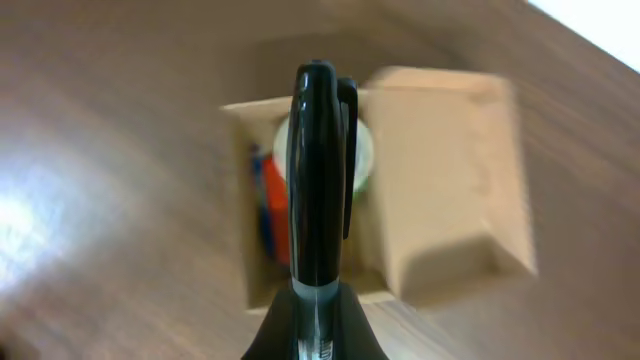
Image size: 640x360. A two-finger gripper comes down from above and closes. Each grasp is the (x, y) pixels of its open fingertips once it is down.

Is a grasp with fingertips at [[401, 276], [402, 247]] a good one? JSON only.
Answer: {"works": false, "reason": "misses"}

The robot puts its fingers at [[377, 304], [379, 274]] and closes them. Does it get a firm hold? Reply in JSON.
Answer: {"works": true}

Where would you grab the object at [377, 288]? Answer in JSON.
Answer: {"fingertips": [[373, 308], [379, 271]]}

